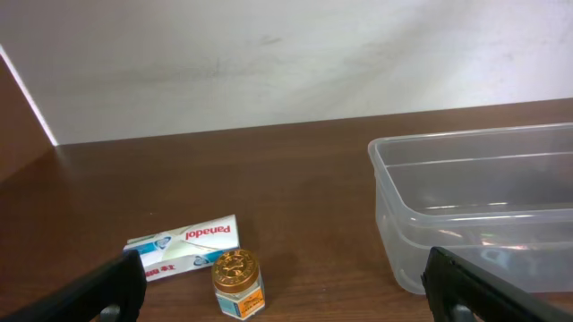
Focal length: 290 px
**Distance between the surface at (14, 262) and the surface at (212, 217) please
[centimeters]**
roughly 23.9 centimeters

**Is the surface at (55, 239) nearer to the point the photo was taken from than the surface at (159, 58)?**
Yes.

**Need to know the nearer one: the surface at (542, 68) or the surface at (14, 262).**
Should be the surface at (14, 262).

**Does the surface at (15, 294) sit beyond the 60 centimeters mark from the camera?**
No.

